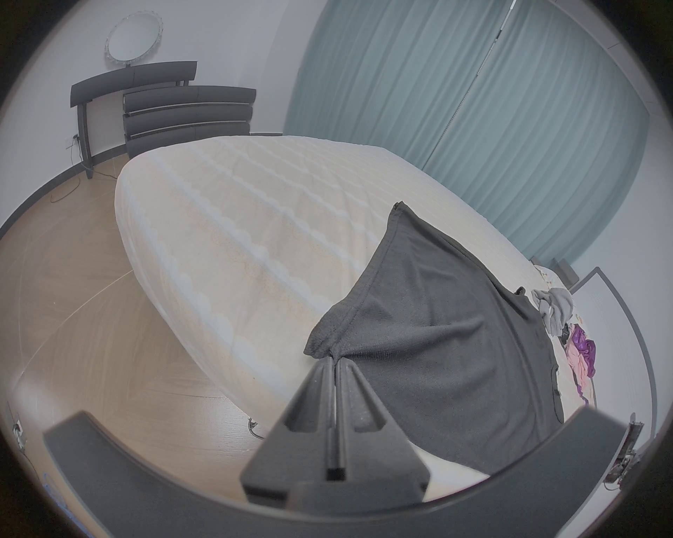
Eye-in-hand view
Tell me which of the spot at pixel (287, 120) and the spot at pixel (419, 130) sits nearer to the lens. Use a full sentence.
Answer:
Of the spot at pixel (287, 120) and the spot at pixel (419, 130), nearest the camera position is the spot at pixel (419, 130).
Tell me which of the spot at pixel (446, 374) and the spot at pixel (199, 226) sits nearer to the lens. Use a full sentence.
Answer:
Of the spot at pixel (446, 374) and the spot at pixel (199, 226), nearest the camera position is the spot at pixel (446, 374).
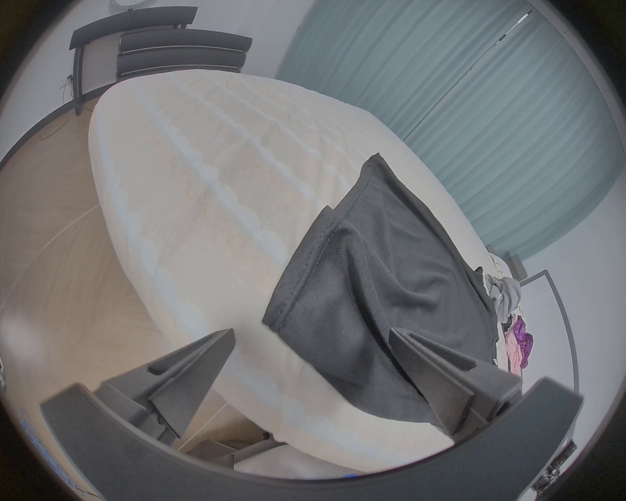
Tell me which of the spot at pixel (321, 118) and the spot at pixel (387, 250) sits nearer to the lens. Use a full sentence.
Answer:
Of the spot at pixel (321, 118) and the spot at pixel (387, 250), nearest the camera position is the spot at pixel (387, 250).
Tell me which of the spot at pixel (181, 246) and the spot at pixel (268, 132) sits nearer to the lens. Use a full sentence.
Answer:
Of the spot at pixel (181, 246) and the spot at pixel (268, 132), nearest the camera position is the spot at pixel (181, 246).
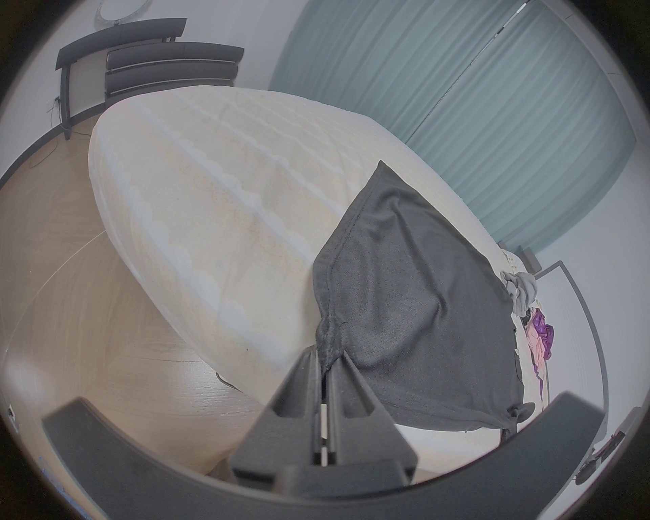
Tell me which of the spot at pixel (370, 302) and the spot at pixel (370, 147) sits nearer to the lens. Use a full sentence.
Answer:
Of the spot at pixel (370, 302) and the spot at pixel (370, 147), nearest the camera position is the spot at pixel (370, 302).
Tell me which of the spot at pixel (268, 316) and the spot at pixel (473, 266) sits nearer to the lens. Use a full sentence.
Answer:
Of the spot at pixel (268, 316) and the spot at pixel (473, 266), nearest the camera position is the spot at pixel (268, 316).
